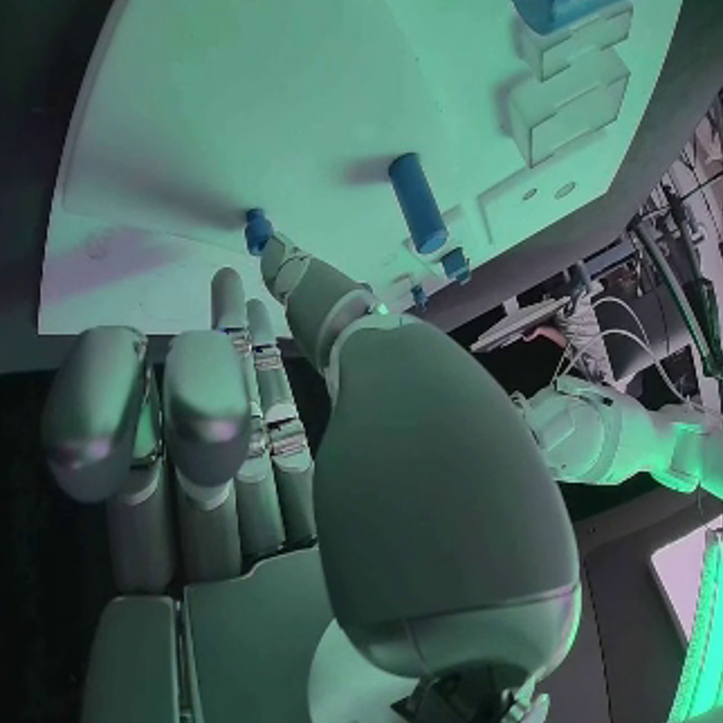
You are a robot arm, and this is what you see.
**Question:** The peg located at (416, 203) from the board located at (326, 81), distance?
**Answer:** 57 millimetres

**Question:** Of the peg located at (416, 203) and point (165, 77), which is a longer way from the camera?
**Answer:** the peg located at (416, 203)

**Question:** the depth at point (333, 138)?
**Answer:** 120 millimetres

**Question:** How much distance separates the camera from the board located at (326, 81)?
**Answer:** 94 millimetres

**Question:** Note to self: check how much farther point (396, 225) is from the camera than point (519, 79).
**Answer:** 92 millimetres

